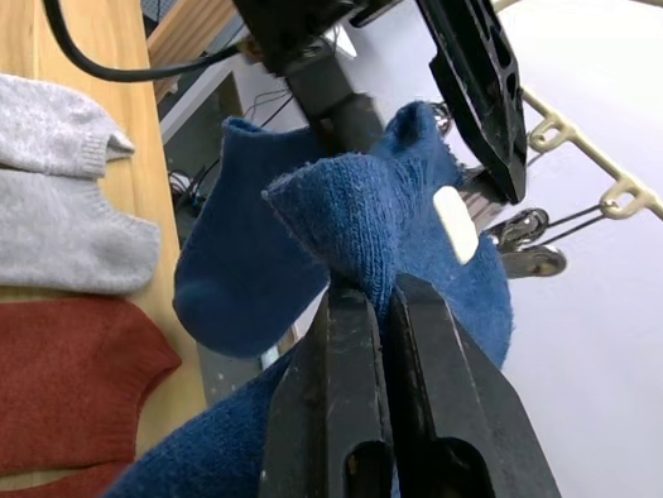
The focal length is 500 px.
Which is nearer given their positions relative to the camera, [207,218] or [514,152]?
[514,152]

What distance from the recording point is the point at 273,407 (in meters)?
0.07

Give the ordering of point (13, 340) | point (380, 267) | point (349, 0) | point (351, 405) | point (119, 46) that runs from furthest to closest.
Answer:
point (119, 46), point (13, 340), point (349, 0), point (380, 267), point (351, 405)

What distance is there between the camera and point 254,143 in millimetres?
208

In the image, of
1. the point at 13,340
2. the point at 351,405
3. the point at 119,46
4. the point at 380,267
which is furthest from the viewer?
the point at 119,46

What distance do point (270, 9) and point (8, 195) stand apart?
216mm

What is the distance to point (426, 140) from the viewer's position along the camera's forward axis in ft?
0.44

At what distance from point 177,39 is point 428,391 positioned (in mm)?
492

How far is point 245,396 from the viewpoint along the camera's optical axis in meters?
0.10

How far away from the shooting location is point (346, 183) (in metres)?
0.09

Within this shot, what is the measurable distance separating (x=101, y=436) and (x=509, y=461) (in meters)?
0.24

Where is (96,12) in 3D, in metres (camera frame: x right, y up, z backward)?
(-0.219, 0.220, -0.447)

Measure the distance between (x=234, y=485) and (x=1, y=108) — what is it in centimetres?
32.3

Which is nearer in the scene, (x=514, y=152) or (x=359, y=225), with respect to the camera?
(x=359, y=225)

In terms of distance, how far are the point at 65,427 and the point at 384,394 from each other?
0.23 m

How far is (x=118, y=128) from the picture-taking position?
373 millimetres

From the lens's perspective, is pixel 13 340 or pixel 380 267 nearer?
pixel 380 267

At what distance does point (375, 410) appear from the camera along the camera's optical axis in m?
0.06

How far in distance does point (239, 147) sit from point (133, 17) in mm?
374

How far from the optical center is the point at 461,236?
146 millimetres

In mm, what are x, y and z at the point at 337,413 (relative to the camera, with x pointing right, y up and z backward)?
(1, -20, -61)

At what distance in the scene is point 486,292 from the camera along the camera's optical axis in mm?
142

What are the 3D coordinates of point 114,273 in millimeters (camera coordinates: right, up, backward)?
(-133, -15, -300)
